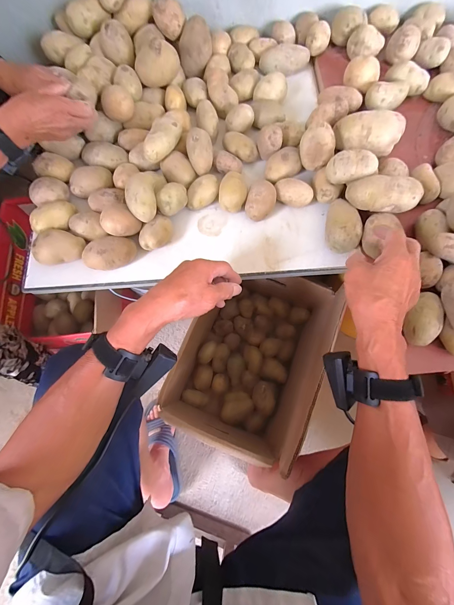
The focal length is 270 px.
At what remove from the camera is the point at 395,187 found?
0.413 meters

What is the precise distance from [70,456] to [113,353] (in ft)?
0.407

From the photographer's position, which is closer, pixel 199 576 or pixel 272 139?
pixel 199 576

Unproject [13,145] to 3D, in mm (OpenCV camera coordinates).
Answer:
(-332, -245, 416)

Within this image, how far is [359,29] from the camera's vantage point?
0.540 metres

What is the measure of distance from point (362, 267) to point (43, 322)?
770mm

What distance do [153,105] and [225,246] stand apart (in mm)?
323

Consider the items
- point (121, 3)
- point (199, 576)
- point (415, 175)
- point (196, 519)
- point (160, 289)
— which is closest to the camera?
point (160, 289)

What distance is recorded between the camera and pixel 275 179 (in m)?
0.492

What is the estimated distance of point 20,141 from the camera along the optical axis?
41.5 centimetres

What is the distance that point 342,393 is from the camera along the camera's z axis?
340 millimetres

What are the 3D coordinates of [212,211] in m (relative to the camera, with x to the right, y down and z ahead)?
(-0.028, -0.173, 0.506)

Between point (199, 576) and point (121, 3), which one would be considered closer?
point (199, 576)

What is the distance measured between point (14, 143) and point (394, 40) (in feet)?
2.445

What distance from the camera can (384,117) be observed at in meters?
0.454

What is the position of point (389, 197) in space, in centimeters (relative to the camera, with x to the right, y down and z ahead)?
(25.5, -16.5, 41.8)

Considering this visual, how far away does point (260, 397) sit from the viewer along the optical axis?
696 millimetres

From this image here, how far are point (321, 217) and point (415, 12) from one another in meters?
0.536

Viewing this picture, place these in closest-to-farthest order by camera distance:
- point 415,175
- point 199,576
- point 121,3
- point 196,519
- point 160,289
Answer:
point 160,289
point 199,576
point 415,175
point 121,3
point 196,519

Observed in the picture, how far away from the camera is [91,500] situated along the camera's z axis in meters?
0.342

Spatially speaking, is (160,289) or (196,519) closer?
(160,289)

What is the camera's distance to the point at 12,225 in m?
0.713

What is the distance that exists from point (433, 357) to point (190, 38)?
741 mm
